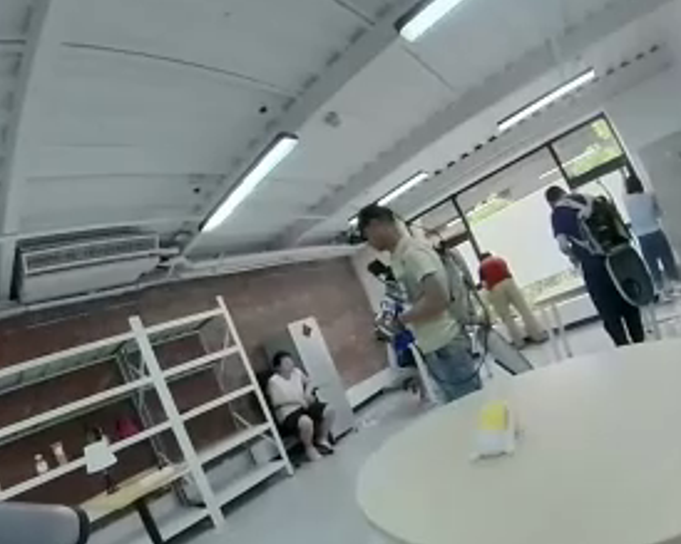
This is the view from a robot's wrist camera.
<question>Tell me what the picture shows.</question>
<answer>Several people are in a room with fluorescent ceiling lights, including a person in a cap holding equipment near a round table with a small yellow and white item on it, and someone seated by a brick wall.</answer>
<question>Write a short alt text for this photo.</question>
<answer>A tilted view of a bright room with a brick wall, white shelves, a round pale table and several people standing or sitting.</answer>
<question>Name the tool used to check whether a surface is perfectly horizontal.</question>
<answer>A spirit level</answer>
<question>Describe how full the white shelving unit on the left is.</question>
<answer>The white shelving unit is mostly empty, with only a few small items on it.</answer>
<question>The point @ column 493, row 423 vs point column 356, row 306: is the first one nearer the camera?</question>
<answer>Yes.</answer>
